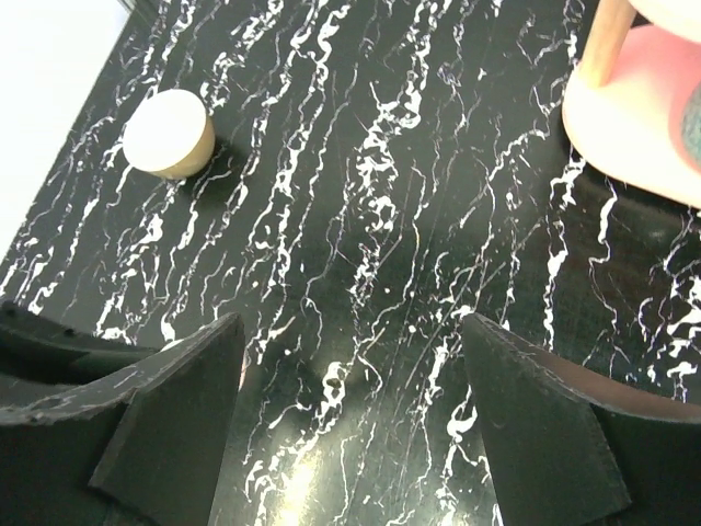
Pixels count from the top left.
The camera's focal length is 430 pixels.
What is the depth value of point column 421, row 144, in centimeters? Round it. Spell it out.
Fifty centimetres.
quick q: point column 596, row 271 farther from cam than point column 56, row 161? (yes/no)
No.
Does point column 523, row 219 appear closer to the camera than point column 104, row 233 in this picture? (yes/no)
Yes.
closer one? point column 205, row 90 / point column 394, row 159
Point column 394, row 159.
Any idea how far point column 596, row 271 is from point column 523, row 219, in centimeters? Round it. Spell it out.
Nine centimetres.
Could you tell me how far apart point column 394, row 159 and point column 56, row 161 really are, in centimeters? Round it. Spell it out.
Fifty-three centimetres.
